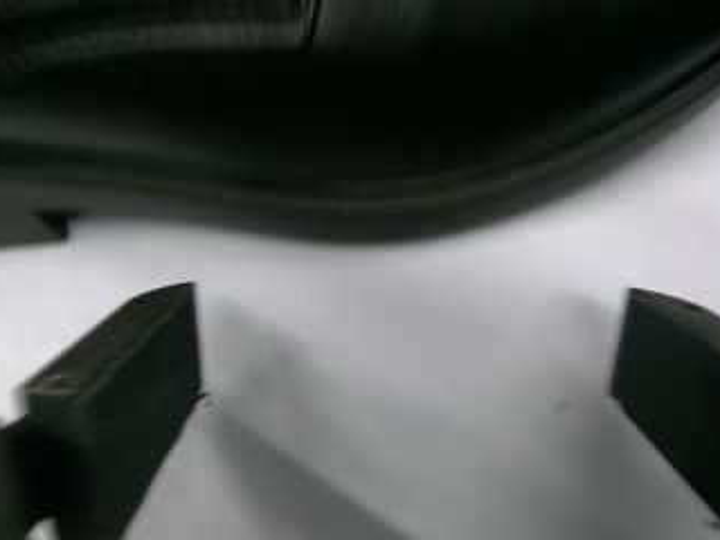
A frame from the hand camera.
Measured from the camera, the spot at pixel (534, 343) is 14.5 cm away.
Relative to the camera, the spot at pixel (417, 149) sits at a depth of 11.6 cm.
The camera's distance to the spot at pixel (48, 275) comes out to 13.1 cm.
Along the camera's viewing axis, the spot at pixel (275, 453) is 13.3 cm out.
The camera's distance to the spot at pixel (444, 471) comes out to 13.1 cm.
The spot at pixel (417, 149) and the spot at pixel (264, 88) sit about 3.8 cm from each other.
